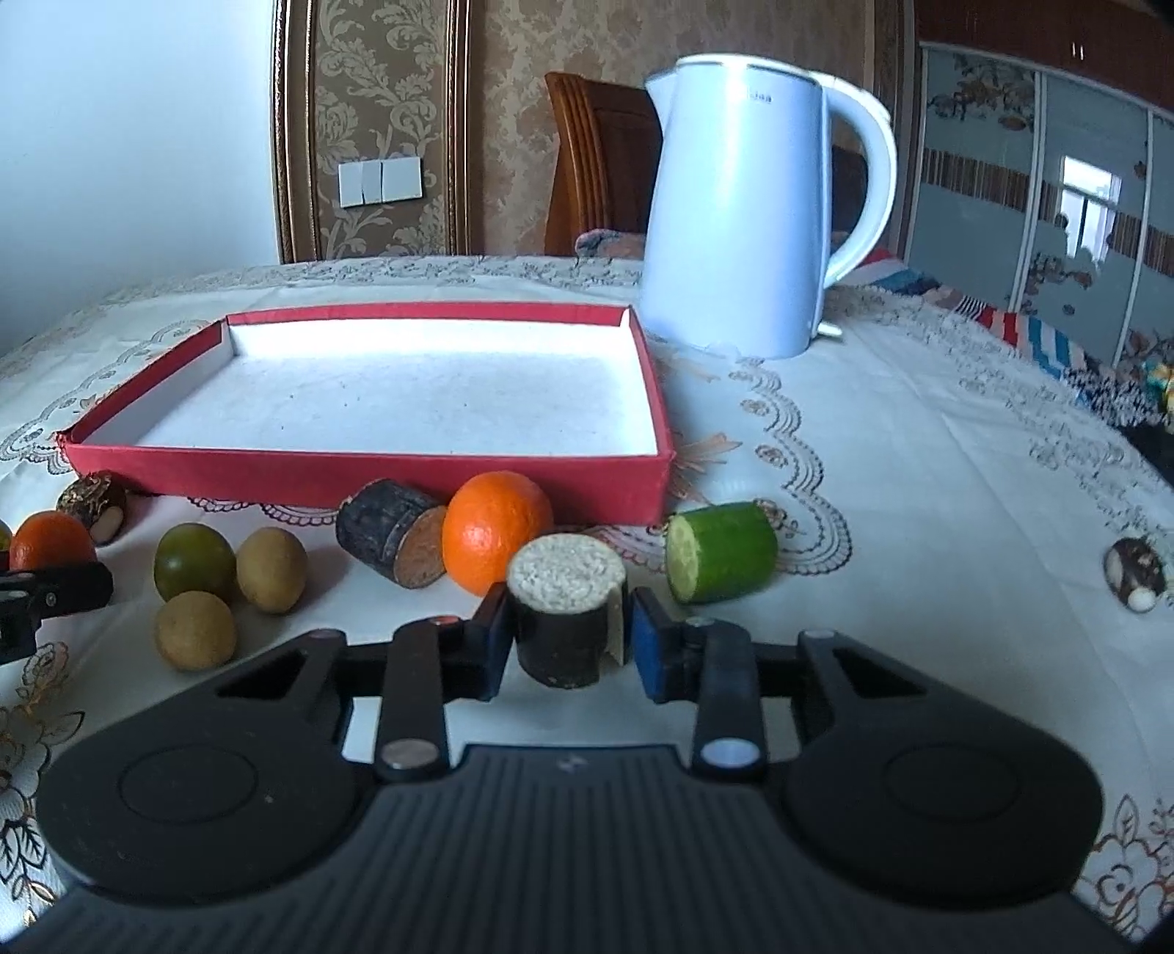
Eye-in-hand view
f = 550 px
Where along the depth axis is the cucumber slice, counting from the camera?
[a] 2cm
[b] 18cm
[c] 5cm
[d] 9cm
b
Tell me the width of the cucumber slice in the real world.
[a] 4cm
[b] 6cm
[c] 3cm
a
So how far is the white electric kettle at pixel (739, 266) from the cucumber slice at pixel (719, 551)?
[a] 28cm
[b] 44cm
a
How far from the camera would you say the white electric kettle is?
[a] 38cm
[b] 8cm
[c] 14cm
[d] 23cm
a
